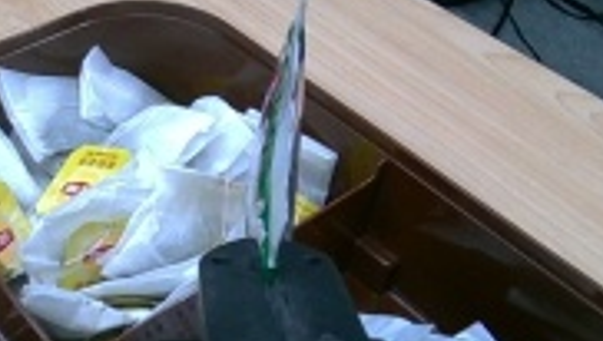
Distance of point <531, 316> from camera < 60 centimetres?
yep

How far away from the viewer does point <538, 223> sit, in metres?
0.318 metres

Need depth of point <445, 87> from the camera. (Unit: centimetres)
37.9 centimetres

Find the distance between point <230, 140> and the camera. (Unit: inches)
10.0 inches

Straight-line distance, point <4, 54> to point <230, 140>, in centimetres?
9.1 centimetres

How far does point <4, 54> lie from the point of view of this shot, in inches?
10.2 inches

